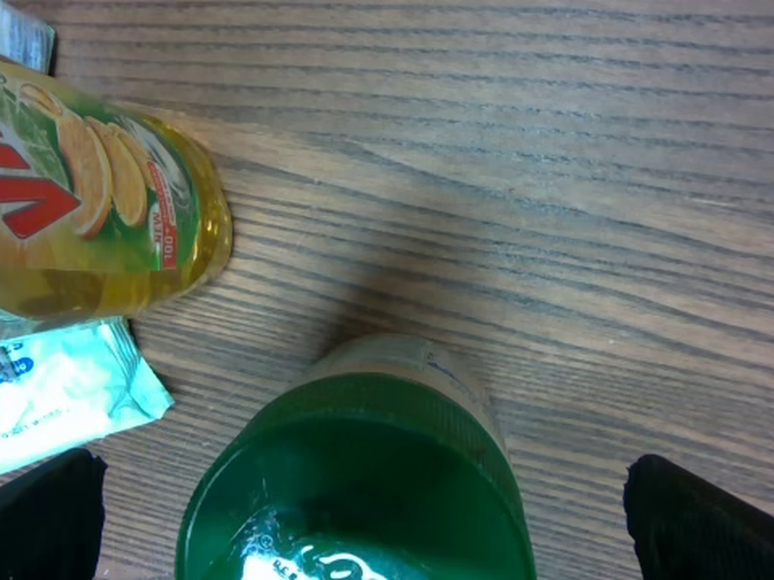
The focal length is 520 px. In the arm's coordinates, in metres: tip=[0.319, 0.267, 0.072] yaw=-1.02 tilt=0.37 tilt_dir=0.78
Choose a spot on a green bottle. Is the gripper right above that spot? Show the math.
Green bottle: pixel (349, 482)
Going straight down, the gripper lands at: (376, 479)
Offset right in the picture ~ -0.004 m
Offset up in the picture ~ 0.003 m
Picture right, in the arm's axes = (cos(yaw), sin(yaw)) = (cos(-1.02), sin(-1.02)) = (0.523, -0.852)
Picture up, in the arm's axes = (-sin(yaw), cos(yaw)) = (0.852, 0.523)
Move = offset right * picture right + offset up * picture up = -0.004 * (0.523, -0.852) + 0.003 * (0.852, 0.523) = (0.000, 0.005) m
Target = tip + move = (0.319, 0.267) + (0.000, 0.005) = (0.319, 0.272) m
Length of the move = sqrt(0.000**2 + 0.005**2) = 0.005 m
Lined up (within 0.02 m)? 0.005 < 0.02, so yes
